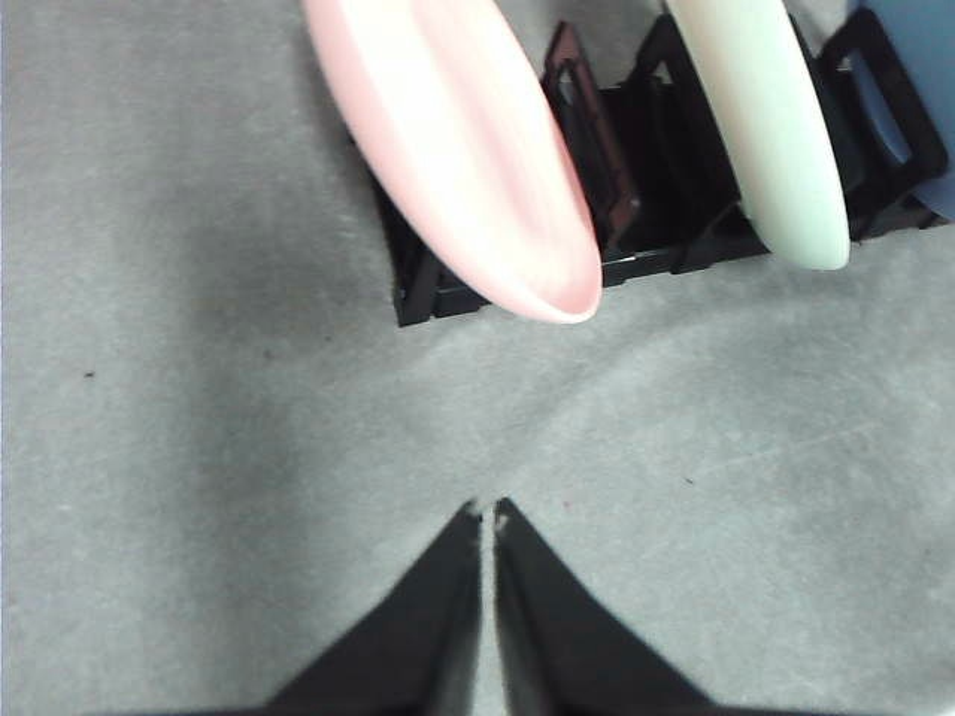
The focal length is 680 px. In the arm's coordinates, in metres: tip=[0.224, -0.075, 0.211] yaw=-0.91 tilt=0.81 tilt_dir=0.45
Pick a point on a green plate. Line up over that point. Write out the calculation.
Green plate: at (761, 121)
Spot straight below the gripper: (397, 605)
Gap right in the picture ≈ 0.112 m
Gap up in the picture ≈ 0.159 m
Picture right, in the arm's axes = (cos(yaw), sin(yaw)) = (cos(-0.91), sin(-0.91)) = (0.614, -0.790)
Picture up, in the arm's axes = (-sin(yaw), cos(yaw)) = (0.790, 0.614)
Move = gap right × picture right + gap up × picture up = 0.112 × (0.614, -0.790) + 0.159 × (0.790, 0.614) = (0.194, 0.009) m
Goal = tip + move = (0.224, -0.075) + (0.194, 0.009) = (0.418, -0.066) m
Distance to move = √(0.194² + 0.009²) = 0.194 m
Lined up already (within 0.02 m)? 0.194 ≥ 0.02, so no
